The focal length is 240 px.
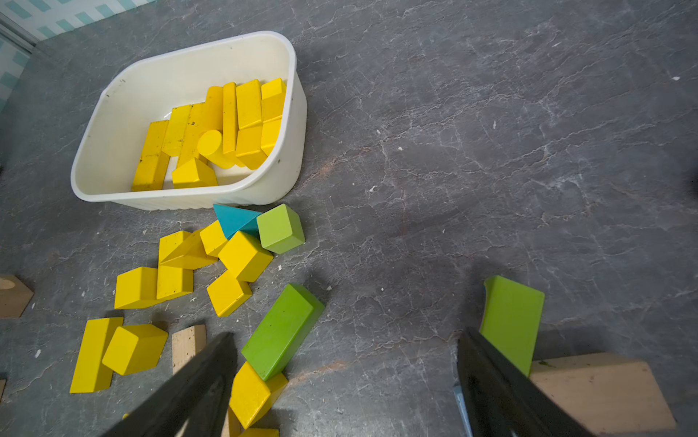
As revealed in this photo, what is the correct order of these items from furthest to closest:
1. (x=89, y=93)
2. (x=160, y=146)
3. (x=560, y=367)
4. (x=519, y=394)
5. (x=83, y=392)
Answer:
1. (x=89, y=93)
2. (x=160, y=146)
3. (x=83, y=392)
4. (x=560, y=367)
5. (x=519, y=394)

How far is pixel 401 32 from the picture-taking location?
0.958ft

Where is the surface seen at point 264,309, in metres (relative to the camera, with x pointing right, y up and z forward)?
(-0.073, -0.085, 0.227)

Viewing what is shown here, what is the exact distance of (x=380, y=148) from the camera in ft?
0.818

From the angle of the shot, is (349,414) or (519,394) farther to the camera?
(349,414)

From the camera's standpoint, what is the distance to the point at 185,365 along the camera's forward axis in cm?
7.4

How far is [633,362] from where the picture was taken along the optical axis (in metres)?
0.137

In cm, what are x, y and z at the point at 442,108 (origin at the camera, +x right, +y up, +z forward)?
(10.1, 9.7, 24.6)

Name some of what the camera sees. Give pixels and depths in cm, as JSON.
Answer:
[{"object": "tan wedge", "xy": [601, 389], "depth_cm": 13.5}, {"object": "green arch", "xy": [511, 321], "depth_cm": 15.4}]

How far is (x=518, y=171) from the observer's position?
210mm

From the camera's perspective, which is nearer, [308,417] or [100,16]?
[308,417]

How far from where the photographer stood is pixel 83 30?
518 millimetres

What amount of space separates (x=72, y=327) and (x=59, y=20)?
674mm

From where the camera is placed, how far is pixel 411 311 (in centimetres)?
19.7

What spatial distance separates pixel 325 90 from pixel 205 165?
0.160m

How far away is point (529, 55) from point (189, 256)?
375mm

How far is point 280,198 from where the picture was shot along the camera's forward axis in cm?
24.8

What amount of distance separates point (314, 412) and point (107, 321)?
0.229 m
